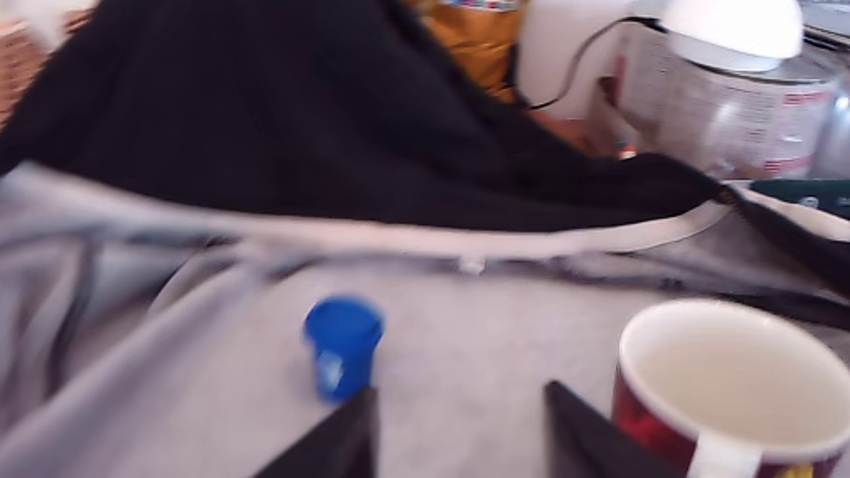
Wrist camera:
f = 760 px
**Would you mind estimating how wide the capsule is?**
Around 1.2 inches across.

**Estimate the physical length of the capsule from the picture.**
That's around 2.0 inches.

